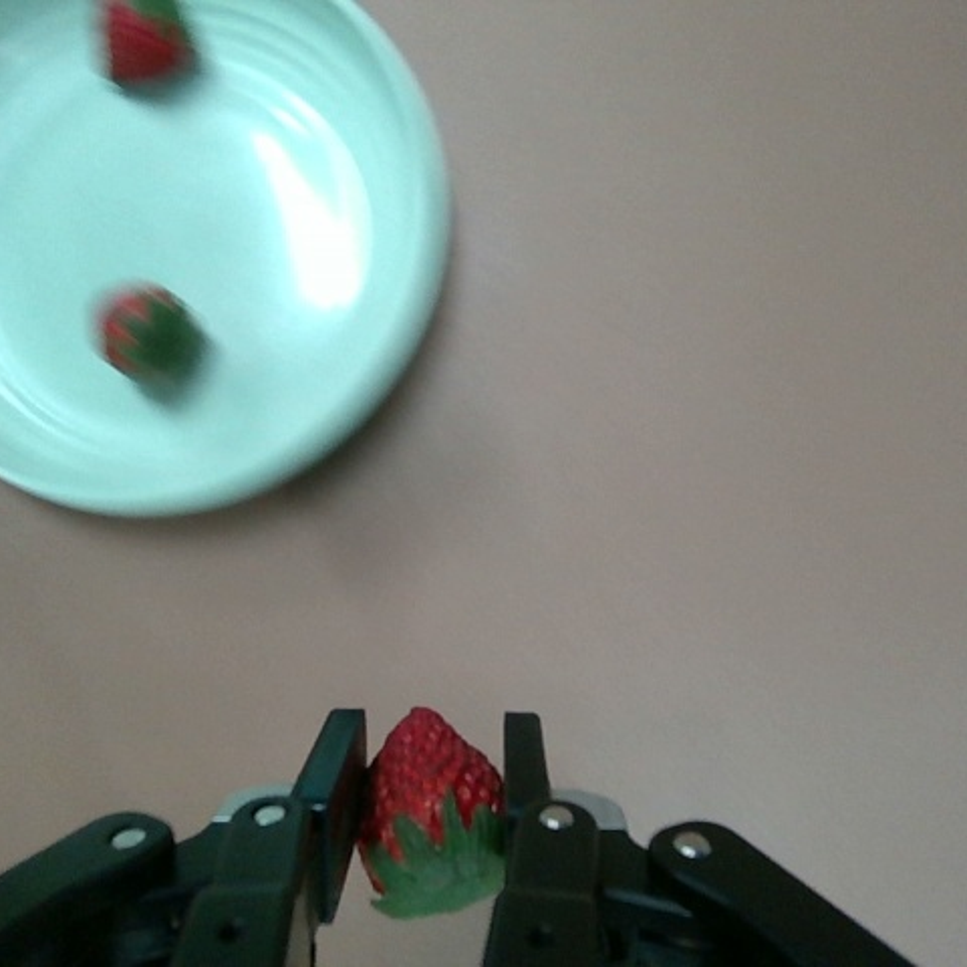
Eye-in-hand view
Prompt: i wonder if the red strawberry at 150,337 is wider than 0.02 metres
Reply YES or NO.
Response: YES

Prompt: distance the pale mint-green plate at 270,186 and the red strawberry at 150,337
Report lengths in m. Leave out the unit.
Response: 0.073

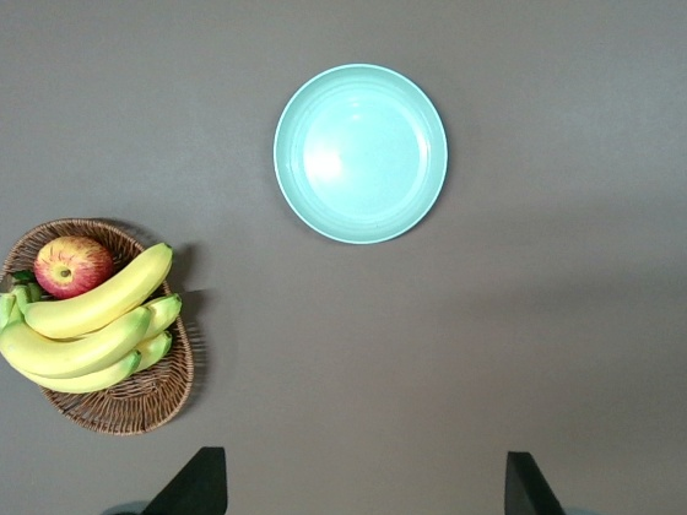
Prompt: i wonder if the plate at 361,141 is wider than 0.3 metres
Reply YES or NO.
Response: NO

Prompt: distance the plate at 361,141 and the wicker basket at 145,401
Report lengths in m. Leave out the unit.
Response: 0.434

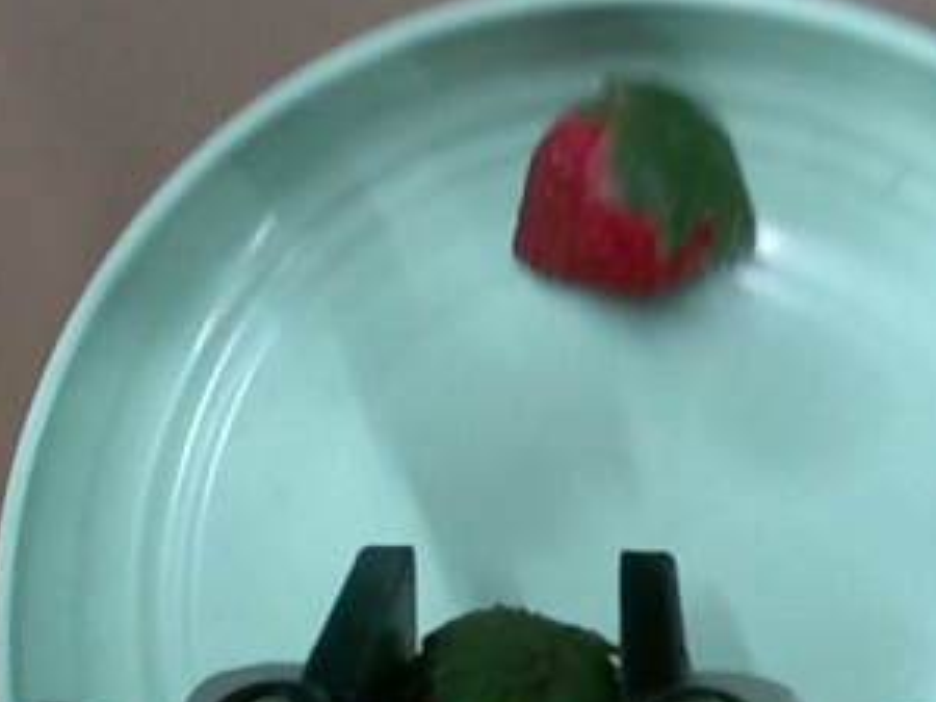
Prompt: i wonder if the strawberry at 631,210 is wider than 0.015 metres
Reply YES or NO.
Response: YES

